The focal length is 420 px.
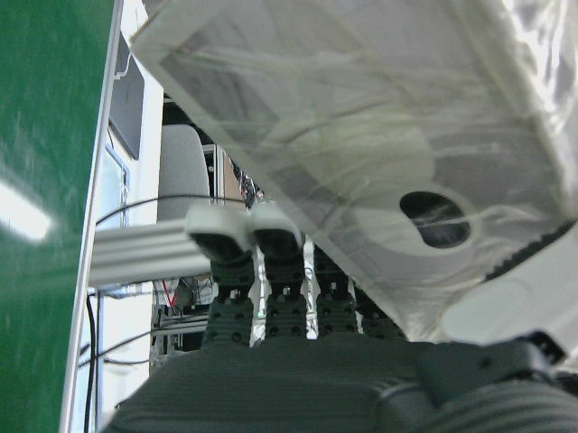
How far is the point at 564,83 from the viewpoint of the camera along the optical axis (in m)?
0.09

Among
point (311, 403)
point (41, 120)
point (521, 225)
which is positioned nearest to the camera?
point (311, 403)

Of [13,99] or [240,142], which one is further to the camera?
[13,99]

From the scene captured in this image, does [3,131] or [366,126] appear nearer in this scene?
[366,126]

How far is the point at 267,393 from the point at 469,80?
0.08m

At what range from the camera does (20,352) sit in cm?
23.9

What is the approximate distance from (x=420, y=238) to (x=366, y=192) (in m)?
0.02

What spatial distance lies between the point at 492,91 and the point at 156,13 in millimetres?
76

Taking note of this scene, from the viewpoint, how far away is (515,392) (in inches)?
2.59

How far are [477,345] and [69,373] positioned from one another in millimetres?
292

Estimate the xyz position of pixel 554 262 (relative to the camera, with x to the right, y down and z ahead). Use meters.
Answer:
(0.060, 0.010, 0.094)

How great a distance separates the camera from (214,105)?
10.3 cm

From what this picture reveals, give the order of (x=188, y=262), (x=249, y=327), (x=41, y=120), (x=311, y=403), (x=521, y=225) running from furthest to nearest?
(x=188, y=262), (x=41, y=120), (x=249, y=327), (x=521, y=225), (x=311, y=403)

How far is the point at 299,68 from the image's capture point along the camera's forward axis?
0.09 m

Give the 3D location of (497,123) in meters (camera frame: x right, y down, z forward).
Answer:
(0.045, -0.021, 0.091)

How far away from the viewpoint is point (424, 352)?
8.8 cm

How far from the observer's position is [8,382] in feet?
0.75

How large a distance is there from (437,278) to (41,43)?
0.31m

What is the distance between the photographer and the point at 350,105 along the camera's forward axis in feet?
0.32

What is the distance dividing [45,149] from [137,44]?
0.750ft

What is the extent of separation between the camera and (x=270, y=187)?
0.374 feet

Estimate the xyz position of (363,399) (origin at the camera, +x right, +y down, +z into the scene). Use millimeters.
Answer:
(14, 34, 78)

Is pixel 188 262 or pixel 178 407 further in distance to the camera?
pixel 188 262
